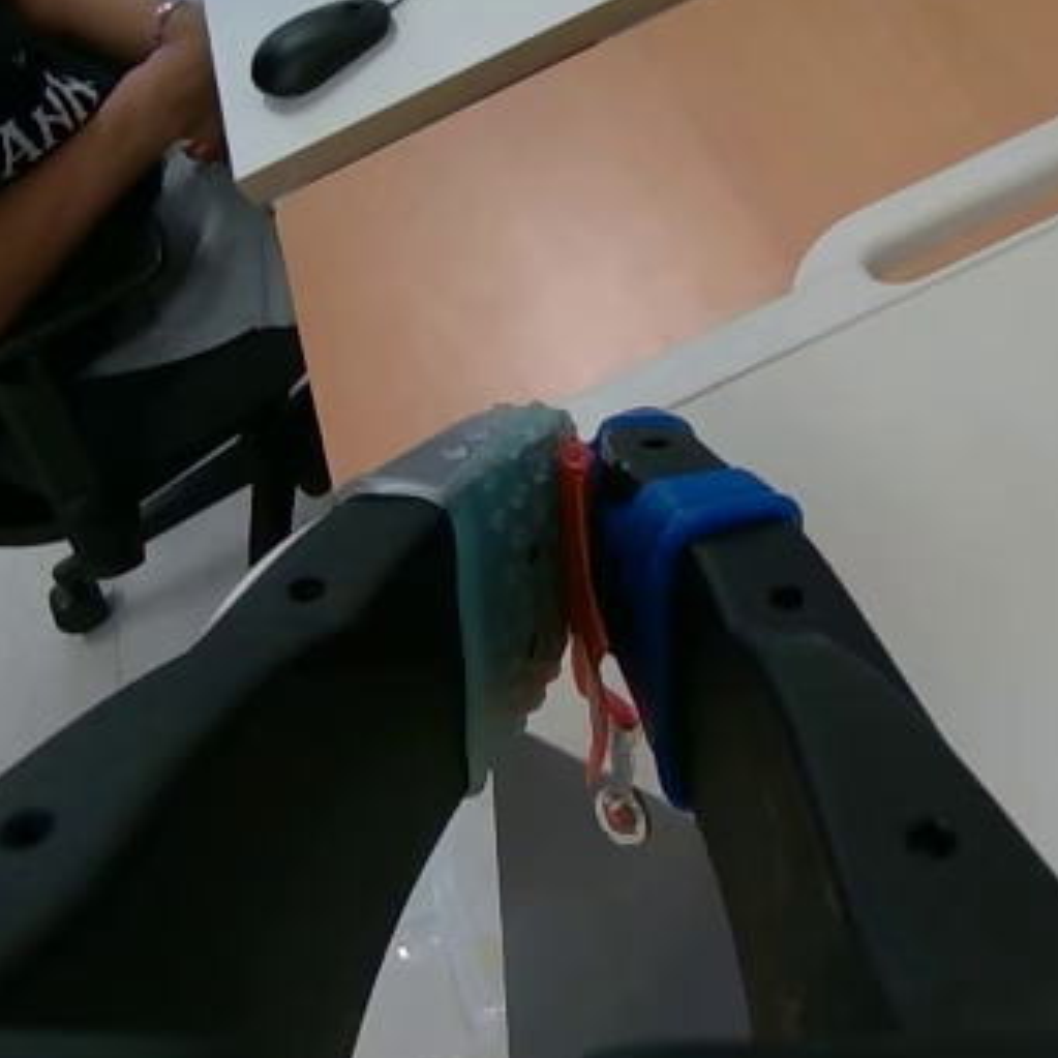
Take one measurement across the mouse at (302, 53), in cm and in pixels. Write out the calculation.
True size ≈ 10.1 cm
Edges: (257, 86), (376, 1)
Size in the image = √((376 - 257)² + (86 - 1)²) = 146 px
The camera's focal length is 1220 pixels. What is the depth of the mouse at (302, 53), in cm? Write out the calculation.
Depth = focal length · true size / size in the image = 1220 · 10.1 / 146 = 84.4 cm
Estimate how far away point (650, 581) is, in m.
0.103
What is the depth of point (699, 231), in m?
0.673
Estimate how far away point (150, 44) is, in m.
1.065
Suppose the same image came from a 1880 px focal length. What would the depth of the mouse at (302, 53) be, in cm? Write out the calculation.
Depth = focal length · true size / size in the image = 1880 · 10.1 / 146 = 130.1 cm
